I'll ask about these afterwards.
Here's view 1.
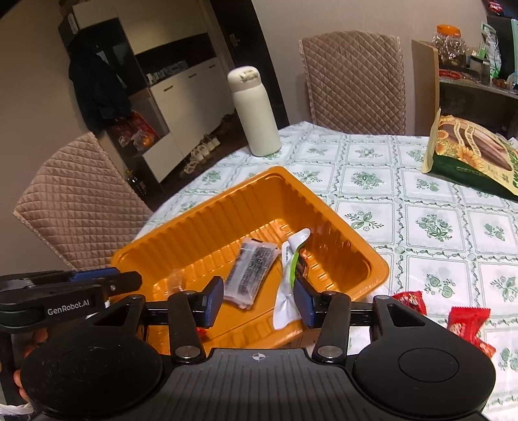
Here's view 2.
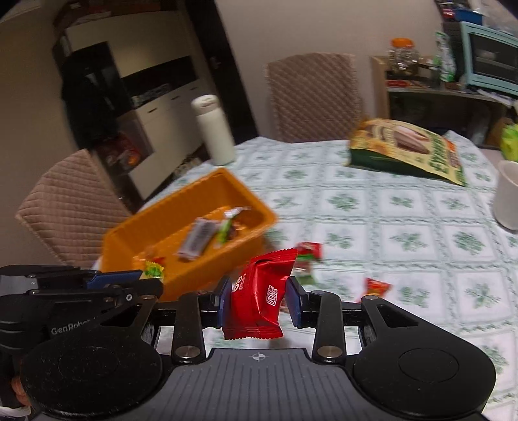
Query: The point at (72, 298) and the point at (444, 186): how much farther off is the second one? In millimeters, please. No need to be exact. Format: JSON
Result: {"result_mm": 233}
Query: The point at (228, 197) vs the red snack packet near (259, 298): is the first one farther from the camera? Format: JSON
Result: {"result": true}
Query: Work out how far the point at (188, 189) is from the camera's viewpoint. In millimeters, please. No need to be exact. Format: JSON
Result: {"result_mm": 432}
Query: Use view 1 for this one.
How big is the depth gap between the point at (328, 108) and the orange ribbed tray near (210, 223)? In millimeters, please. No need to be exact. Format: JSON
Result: {"result_mm": 631}
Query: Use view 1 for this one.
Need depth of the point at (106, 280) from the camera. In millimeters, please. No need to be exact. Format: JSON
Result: {"result_mm": 170}
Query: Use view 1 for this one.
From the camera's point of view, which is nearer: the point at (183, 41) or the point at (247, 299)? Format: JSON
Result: {"result": "point at (247, 299)"}
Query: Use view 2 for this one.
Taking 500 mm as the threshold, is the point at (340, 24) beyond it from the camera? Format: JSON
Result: {"result": true}
